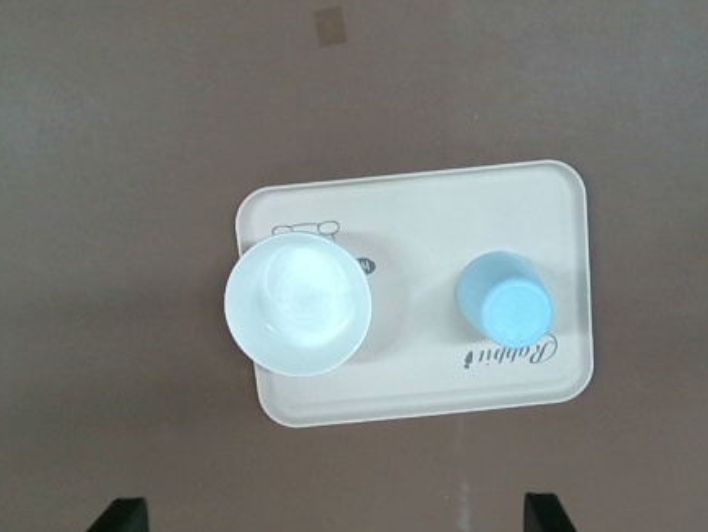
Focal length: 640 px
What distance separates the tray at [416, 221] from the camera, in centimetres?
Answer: 55.9 cm.
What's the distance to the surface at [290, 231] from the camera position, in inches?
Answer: Depth: 22.2 in.
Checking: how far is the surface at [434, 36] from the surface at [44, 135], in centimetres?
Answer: Around 34.7 cm.
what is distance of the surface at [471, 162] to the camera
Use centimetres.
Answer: 55.0 cm or so.
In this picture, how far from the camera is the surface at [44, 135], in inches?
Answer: Approximately 22.0 in.
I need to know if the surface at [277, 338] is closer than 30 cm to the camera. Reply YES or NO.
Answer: NO.
